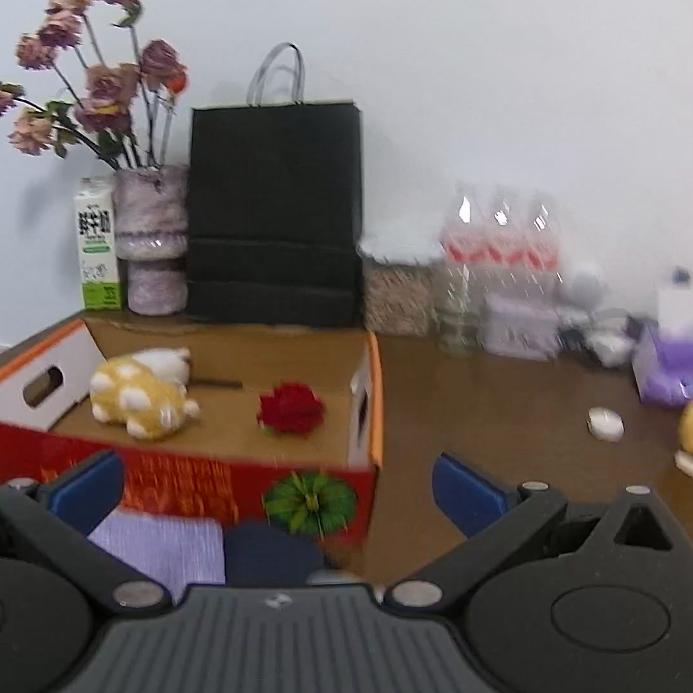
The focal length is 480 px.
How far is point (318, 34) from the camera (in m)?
0.636
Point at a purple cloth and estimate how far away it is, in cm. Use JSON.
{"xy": [174, 551], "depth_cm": 23.5}
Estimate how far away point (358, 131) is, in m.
0.587
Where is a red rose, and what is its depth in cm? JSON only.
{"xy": [291, 407], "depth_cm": 42.1}
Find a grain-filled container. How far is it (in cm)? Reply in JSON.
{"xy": [397, 269], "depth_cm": 63.0}
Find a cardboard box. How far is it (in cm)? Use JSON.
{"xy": [223, 471], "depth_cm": 28.0}
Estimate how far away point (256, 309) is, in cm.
70.0
